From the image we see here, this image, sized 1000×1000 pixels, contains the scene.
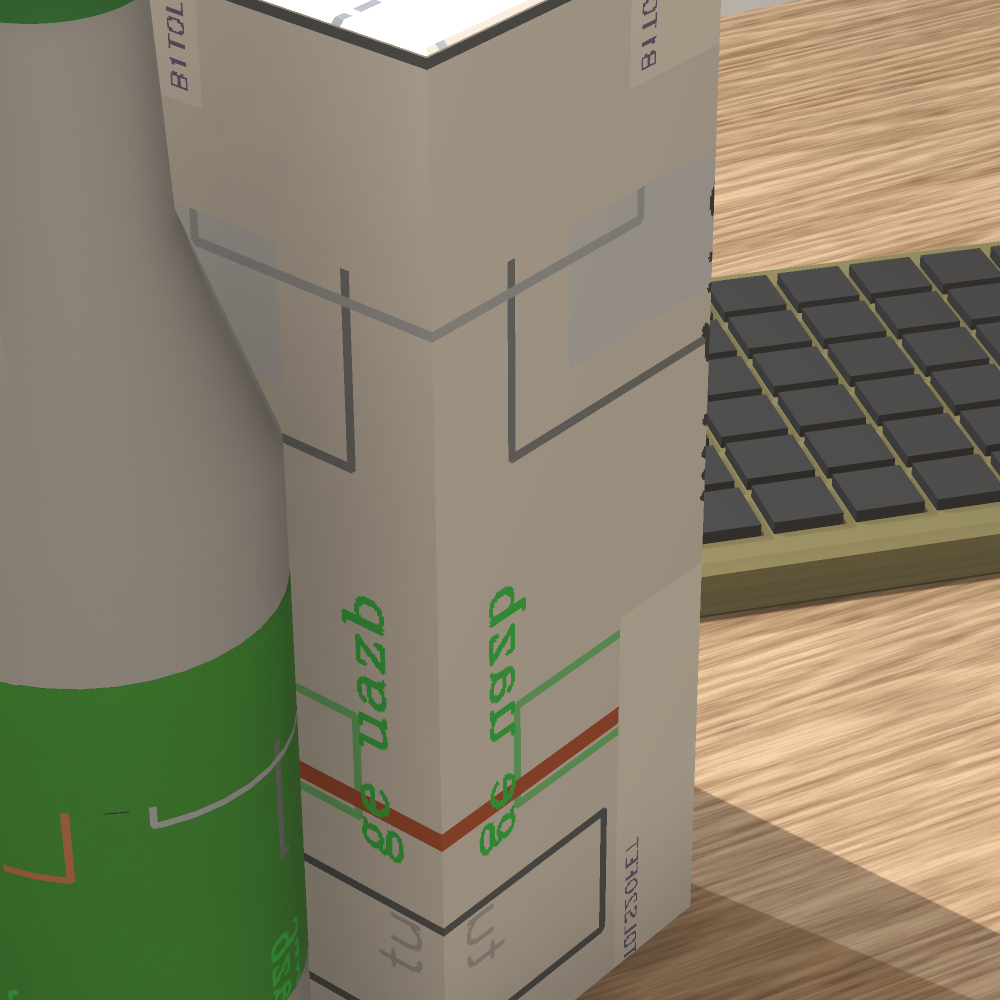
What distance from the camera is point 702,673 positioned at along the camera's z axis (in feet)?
2.171

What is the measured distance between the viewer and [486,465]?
0.490 meters

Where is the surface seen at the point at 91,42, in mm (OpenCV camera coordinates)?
(-56, -62, 424)

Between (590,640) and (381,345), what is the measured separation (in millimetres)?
82

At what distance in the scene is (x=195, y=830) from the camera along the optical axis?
0.478m

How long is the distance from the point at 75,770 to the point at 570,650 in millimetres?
99

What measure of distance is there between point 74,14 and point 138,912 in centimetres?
14.3

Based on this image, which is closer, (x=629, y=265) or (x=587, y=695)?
(x=629, y=265)

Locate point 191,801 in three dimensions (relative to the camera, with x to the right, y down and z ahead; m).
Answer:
(-0.047, 0.046, 0.475)

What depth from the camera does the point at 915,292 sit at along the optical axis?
0.774 metres

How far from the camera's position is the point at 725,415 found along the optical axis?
720 mm

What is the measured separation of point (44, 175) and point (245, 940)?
134mm

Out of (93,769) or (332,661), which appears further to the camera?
(332,661)

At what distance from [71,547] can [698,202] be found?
12.8cm

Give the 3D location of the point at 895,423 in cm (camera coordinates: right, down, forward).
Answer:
(9.1, -1.8, 71.7)

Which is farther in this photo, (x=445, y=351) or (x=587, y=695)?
(x=587, y=695)

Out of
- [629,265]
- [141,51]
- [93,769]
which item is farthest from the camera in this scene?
[629,265]

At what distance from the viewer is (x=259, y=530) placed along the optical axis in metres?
0.465

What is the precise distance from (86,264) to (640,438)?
0.393ft

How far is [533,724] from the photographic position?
52.8 centimetres

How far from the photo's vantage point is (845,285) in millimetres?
774

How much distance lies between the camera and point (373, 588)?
50.2 cm

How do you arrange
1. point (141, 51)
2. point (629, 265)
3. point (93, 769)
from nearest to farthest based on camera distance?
point (141, 51)
point (93, 769)
point (629, 265)
